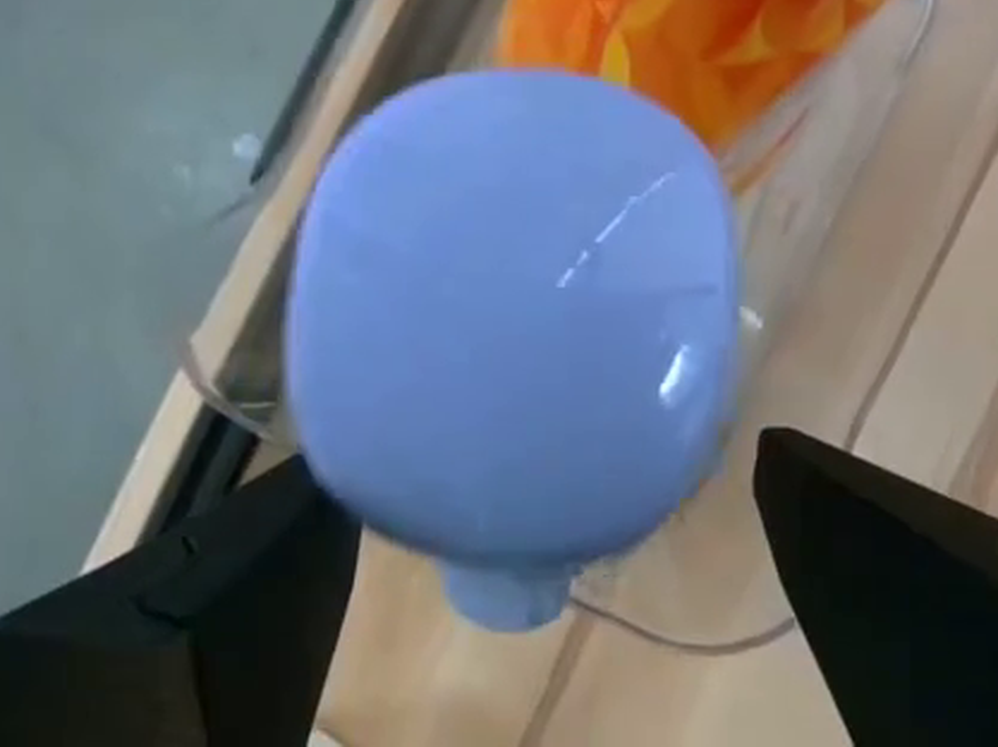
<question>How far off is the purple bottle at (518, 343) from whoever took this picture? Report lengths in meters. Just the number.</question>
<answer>0.075</answer>
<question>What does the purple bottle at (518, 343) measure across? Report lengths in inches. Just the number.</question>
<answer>2.0</answer>
